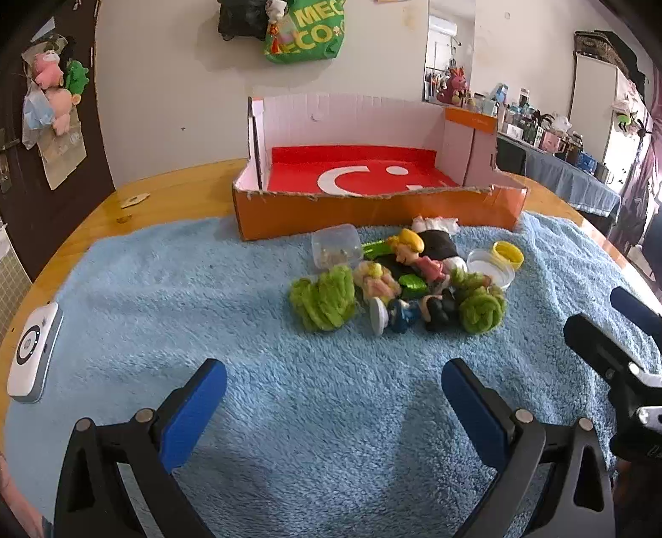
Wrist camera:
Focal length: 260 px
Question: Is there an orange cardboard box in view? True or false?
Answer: True

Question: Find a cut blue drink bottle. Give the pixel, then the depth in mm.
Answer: The camera can't see the cut blue drink bottle from here.

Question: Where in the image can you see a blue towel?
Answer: x=248, y=331

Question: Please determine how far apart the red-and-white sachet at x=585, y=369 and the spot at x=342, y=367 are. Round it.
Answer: The camera can't see the red-and-white sachet from here.

